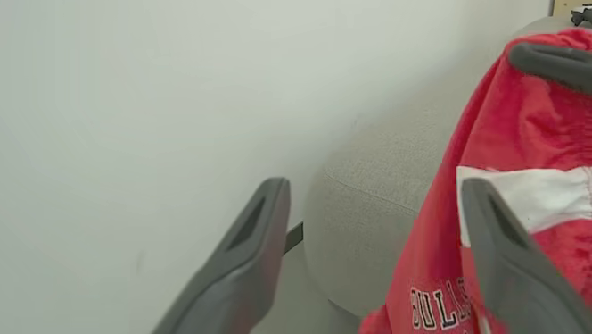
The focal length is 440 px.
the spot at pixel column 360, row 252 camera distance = 649 millimeters
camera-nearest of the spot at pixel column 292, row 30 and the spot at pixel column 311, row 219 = the spot at pixel column 311, row 219
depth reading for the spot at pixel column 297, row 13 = 887 millimeters
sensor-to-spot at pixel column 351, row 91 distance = 1064 millimeters
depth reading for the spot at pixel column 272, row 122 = 934 millimeters
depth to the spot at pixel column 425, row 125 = 718 millimeters
